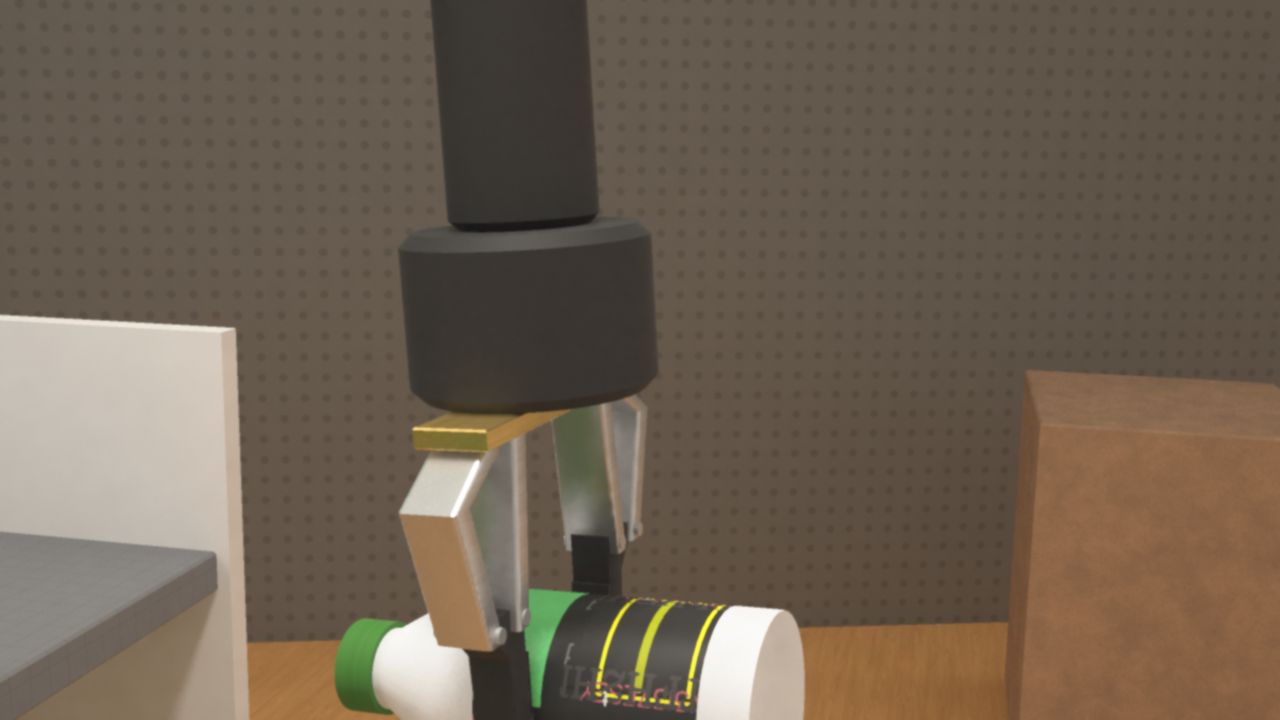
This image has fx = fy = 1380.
Q1. How far is the spot at [900, 342] from the bottle at pixel [593, 663]? Give it in centimeters.
A1. 271

Q2. So how far away from us is the spot at [254, 611] in this picture? Give it in centimeters.
A2. 298

Q3. I need to know which is nearer the camera, the spot at [77, 625] or the spot at [545, 417].
A3. spot at [545, 417]

Q4. Tell me the distance between the camera and the bottle at pixel [593, 663]. Give it in centimeters.
A4. 40

Q5. Can you tell how far the spot at [941, 264] is from the camera? Give it in centimeters.
A5. 302

Q6. Identify whichever of the spot at [900, 342] and the spot at [360, 716] lies farther from the camera.
A6. spot at [900, 342]

